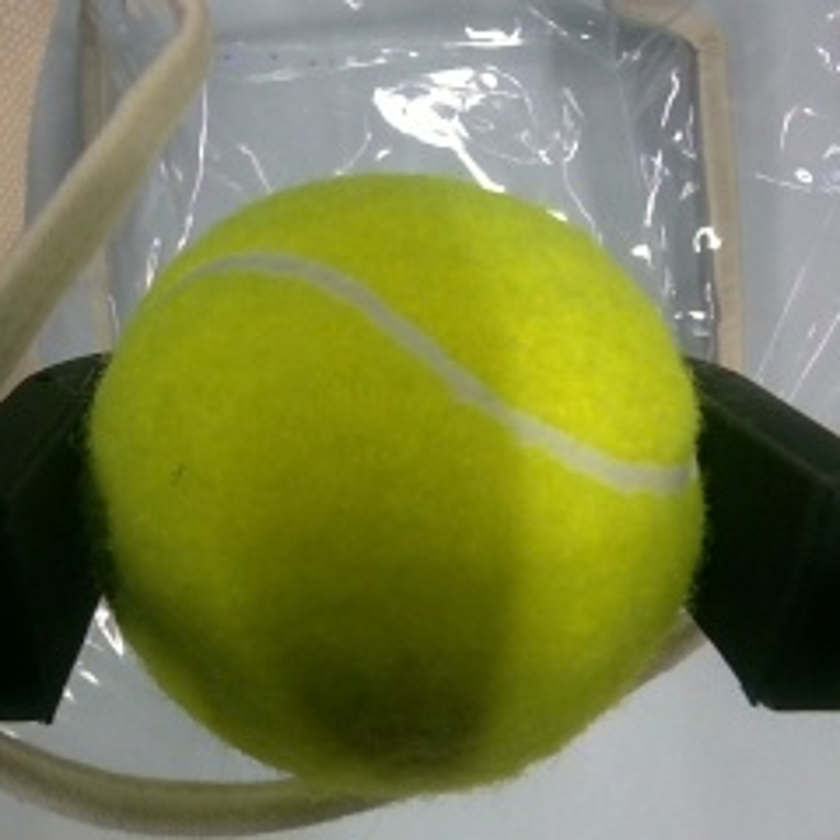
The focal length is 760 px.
(1) Give me the width of the yellow tennis ball near x=397, y=411, please. [cm] Tell me briefly.
Solution: I'd say 6.0 cm.
(2) camera to the yellow tennis ball near x=397, y=411 distance pls
[cm] Tell me briefly.
Solution: 6.7 cm.
